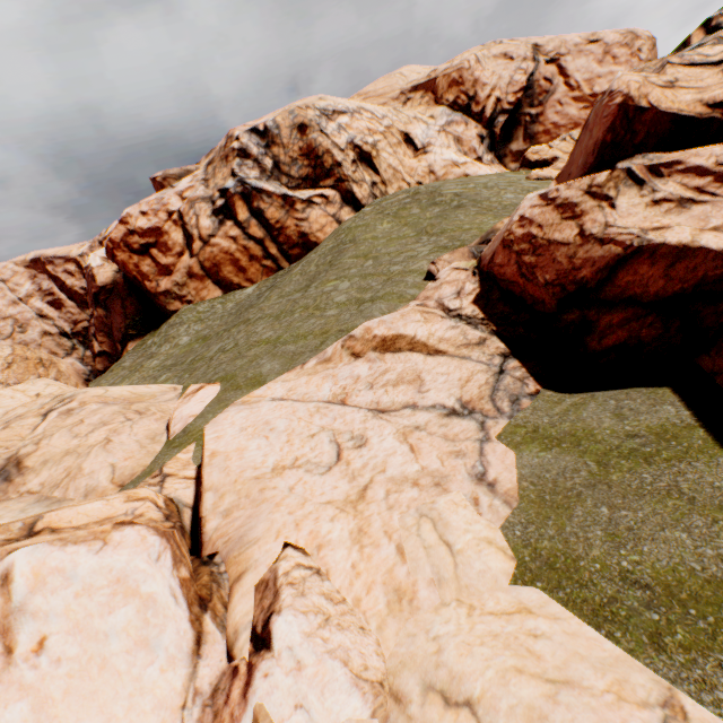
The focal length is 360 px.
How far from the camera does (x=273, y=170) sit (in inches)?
1389

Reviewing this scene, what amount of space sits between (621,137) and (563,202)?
2.62m

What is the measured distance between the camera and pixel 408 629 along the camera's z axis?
5074 mm

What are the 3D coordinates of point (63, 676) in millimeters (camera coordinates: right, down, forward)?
(-3529, 3729, 4285)

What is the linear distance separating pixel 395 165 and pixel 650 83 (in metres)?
31.7

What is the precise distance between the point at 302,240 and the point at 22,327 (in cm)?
5082

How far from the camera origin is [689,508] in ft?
17.4

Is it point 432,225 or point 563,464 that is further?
point 432,225

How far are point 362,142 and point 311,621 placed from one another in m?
40.0

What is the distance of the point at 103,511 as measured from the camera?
6922 millimetres

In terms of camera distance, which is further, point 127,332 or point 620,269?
point 127,332

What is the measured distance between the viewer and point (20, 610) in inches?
170

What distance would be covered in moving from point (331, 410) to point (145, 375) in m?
22.5

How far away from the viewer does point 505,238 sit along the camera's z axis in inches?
413

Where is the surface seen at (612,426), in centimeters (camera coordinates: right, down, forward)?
(515, 133, 741)

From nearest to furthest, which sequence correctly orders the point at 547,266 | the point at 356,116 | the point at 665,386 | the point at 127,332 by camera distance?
1. the point at 665,386
2. the point at 547,266
3. the point at 356,116
4. the point at 127,332

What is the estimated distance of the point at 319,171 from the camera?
34531mm

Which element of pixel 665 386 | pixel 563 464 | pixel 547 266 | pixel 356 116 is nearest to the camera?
pixel 563 464

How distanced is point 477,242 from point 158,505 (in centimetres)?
1635

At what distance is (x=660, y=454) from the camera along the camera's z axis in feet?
20.7

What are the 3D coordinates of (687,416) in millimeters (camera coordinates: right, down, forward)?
(6086, 1023, 6750)

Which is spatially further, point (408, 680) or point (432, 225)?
point (432, 225)

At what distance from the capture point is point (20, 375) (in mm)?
27984
